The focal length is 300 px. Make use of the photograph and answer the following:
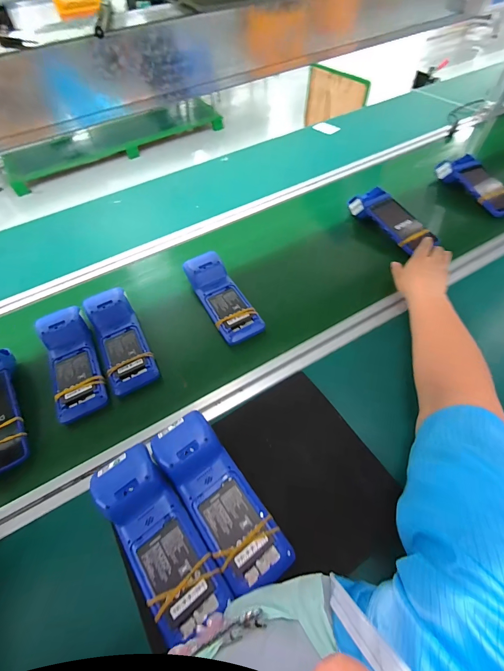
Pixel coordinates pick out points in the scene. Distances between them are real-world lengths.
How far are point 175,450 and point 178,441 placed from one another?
12 millimetres

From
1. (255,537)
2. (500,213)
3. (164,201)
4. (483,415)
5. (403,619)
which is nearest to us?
(403,619)

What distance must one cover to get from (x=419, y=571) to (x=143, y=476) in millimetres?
307

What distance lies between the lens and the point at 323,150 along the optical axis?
1022mm

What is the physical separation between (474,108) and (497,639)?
1396 millimetres

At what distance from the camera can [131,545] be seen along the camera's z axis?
1.211 ft

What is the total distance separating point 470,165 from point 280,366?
0.75m

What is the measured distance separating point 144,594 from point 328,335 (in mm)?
447

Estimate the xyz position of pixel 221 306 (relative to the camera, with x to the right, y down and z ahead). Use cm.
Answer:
(-6.1, -5.8, 59.9)

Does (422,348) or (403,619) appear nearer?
(403,619)

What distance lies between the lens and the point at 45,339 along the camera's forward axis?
55.3cm

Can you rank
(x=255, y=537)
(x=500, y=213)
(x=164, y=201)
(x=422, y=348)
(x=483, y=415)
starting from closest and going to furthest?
(x=483, y=415)
(x=255, y=537)
(x=422, y=348)
(x=500, y=213)
(x=164, y=201)

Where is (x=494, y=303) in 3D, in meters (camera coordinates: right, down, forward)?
(0.763, -0.101, 0.948)

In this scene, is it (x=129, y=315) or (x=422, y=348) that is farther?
(x=129, y=315)

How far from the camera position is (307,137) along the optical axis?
1030mm

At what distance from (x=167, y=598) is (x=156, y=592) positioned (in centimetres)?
1.5

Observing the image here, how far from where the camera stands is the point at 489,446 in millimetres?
291

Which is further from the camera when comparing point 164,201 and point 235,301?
point 164,201

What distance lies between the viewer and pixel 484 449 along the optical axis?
28.8 centimetres

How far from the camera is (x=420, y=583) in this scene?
0.683 feet

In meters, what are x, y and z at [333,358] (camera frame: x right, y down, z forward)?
(0.139, 0.039, 0.511)

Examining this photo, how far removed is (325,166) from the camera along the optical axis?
39.44 inches

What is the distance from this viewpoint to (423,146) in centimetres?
86.9
